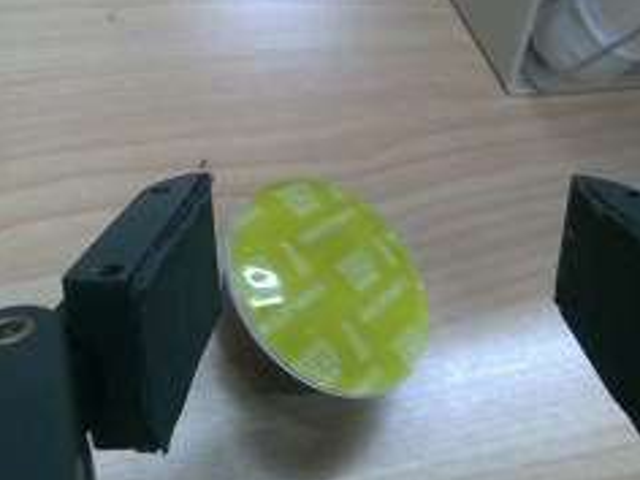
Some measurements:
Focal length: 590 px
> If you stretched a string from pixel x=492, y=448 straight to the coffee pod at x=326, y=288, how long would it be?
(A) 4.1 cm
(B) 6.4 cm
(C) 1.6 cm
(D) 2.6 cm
(B) 6.4 cm
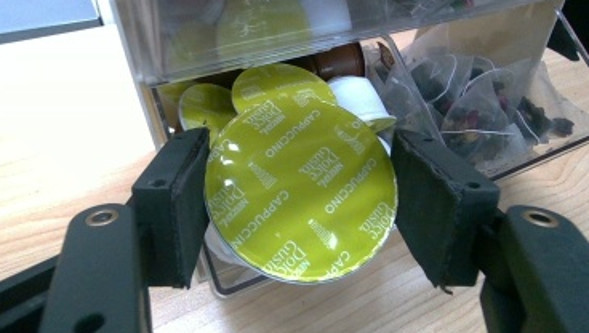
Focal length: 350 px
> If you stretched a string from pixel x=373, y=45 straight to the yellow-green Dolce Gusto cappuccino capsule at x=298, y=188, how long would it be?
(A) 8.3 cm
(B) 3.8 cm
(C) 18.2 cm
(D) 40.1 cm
(C) 18.2 cm
